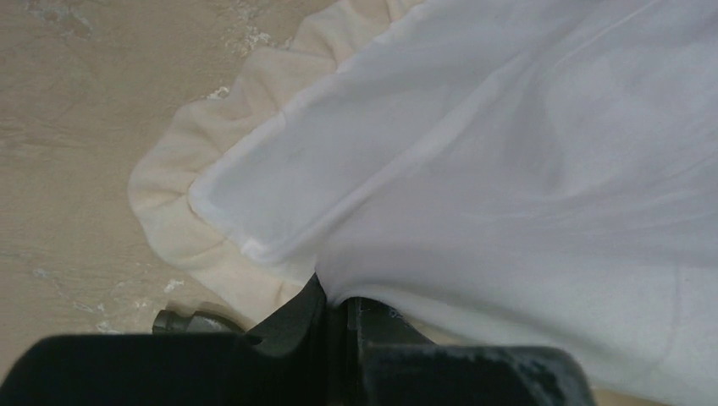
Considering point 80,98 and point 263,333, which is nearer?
point 263,333

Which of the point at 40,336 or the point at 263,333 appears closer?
the point at 263,333

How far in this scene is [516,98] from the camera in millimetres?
239

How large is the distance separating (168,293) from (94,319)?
0.048 metres

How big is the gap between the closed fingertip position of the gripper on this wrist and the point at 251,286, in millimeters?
127

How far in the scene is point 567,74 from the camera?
23.5 centimetres

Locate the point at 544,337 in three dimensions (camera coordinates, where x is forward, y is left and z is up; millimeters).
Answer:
(204, -102, -74)

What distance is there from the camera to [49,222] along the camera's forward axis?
0.223 m

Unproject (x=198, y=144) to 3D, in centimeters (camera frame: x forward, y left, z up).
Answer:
(23.7, 10.9, 4.1)

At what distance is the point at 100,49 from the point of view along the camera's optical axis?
8.74 inches

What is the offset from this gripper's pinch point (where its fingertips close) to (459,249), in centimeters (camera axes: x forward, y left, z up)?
(5.4, -6.0, 0.0)

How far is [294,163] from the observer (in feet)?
0.793

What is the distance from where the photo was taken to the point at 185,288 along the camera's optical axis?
0.242 metres

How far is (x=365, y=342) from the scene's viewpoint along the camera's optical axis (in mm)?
75

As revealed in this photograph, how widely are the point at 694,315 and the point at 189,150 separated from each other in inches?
13.22

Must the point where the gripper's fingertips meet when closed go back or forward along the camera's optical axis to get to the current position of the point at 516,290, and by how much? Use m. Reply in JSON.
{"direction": "forward", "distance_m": 0.051}

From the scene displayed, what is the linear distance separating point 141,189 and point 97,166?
2.9 cm

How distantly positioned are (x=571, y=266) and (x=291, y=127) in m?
0.196

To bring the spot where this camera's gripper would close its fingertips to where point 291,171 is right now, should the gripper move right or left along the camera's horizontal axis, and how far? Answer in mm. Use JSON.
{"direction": "left", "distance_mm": 40}

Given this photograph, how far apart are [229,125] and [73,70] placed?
0.315ft

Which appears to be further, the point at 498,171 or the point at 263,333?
the point at 498,171

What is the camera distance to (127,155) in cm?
22.9

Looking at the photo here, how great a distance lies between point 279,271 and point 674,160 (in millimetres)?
269

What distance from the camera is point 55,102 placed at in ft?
0.719

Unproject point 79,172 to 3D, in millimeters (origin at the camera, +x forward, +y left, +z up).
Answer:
(224, 178, 21)
